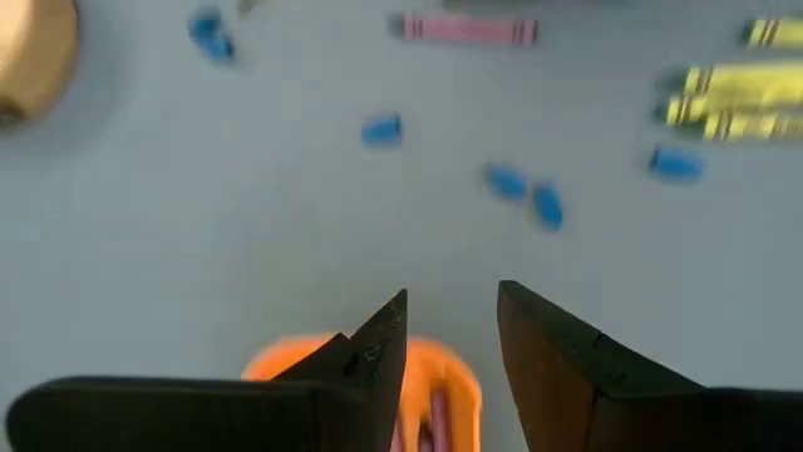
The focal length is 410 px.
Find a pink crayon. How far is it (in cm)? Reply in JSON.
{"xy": [456, 29], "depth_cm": 24.8}
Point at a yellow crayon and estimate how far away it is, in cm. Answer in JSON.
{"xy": [768, 32], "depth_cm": 21.7}
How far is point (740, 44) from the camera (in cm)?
22.3
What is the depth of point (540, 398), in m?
0.076
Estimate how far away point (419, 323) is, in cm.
22.7
